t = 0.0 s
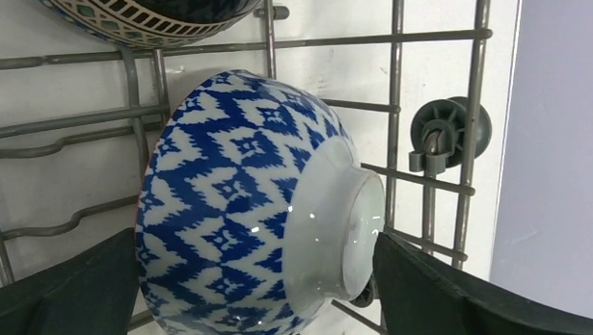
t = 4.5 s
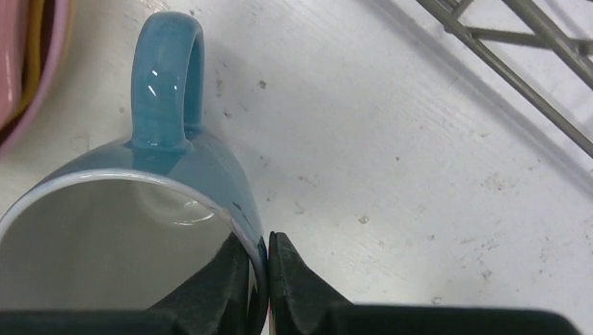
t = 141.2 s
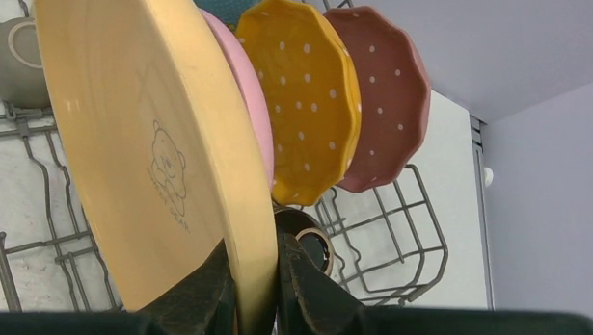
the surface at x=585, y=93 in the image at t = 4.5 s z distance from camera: 226 mm
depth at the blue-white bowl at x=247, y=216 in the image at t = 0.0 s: 119 mm
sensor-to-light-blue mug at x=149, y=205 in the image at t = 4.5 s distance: 205 mm
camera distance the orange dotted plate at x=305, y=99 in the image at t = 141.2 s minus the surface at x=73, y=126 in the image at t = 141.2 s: 158 mm
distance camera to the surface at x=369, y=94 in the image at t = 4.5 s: 212 mm
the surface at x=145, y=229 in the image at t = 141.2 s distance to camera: 222 mm
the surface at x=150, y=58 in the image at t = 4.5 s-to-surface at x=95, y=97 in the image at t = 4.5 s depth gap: 84 mm
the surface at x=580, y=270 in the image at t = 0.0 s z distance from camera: 451 mm
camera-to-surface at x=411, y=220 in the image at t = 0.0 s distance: 325 mm
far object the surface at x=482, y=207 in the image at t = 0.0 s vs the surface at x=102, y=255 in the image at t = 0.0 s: The surface at x=482, y=207 in the image at t = 0.0 s
